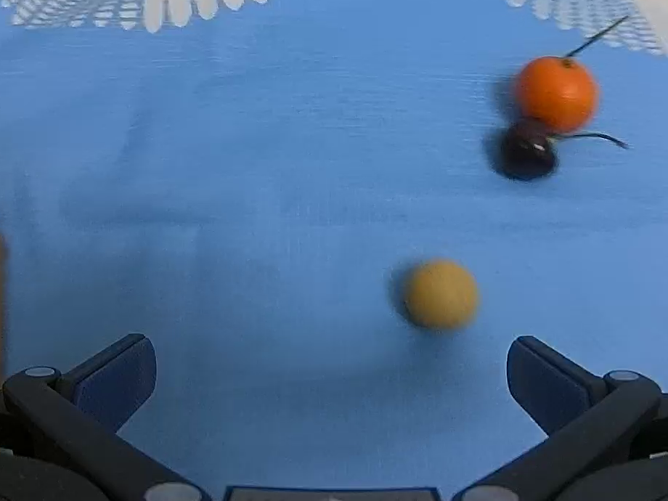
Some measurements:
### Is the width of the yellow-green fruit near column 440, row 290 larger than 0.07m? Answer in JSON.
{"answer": false}

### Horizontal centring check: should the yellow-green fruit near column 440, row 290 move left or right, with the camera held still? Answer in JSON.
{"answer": "left"}

